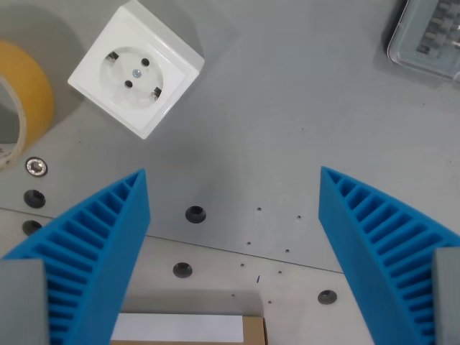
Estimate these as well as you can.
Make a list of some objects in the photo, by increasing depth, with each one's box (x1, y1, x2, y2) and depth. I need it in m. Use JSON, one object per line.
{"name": "white power socket", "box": [68, 0, 204, 139], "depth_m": 0.292}
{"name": "yellow tape roll", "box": [0, 41, 54, 170], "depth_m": 0.298}
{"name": "clear plastic case", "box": [387, 0, 460, 82], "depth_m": 0.299}
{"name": "cardboard box", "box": [111, 313, 268, 345], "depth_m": 0.405}

